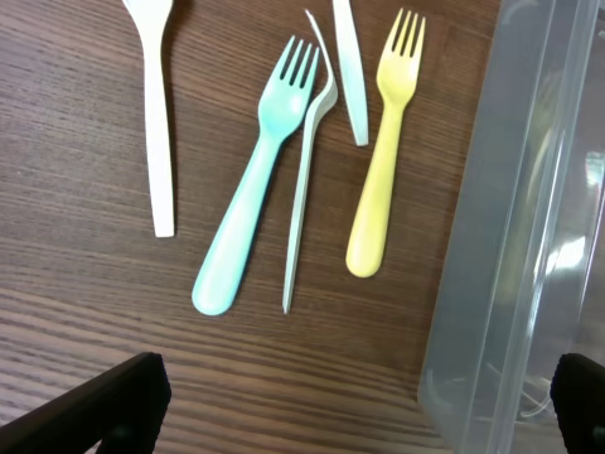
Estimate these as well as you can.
<question>Still short of the teal fork near (285, 95) after the jaws advance 30 centimetres straight ahead?</question>
<answer>No.</answer>
<question>How much should the claw move across and up or down to aim at the teal fork near (285, 95)?</question>
<answer>4.4 centimetres to the left and 3.8 centimetres up, roughly.</answer>
<question>How far does the hand need to go straight ahead to be even with the white utensil handle near (156, 126)?</question>
<answer>Approximately 14.6 centimetres.</answer>
<question>What left-right shift would put the TCP in line with the white utensil handle near (156, 126)?</question>
<answer>For the white utensil handle near (156, 126): 10.9 centimetres to the left.</answer>
<question>The yellow fork near (397, 73) — left of the gripper or not?</question>
<answer>No.</answer>
